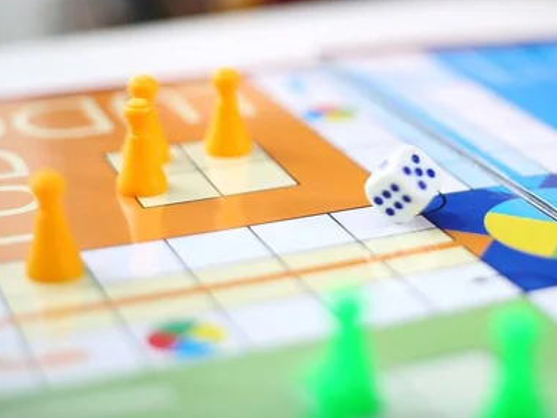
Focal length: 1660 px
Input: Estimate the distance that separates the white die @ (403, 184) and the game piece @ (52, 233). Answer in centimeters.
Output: 7.9 centimeters.
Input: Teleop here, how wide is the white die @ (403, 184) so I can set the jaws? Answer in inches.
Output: 0.6 inches.
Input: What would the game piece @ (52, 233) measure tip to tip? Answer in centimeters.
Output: 2.4 centimeters.
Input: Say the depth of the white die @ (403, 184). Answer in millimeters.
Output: 376 millimeters.
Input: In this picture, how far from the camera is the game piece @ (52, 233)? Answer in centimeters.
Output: 35.2 centimeters.
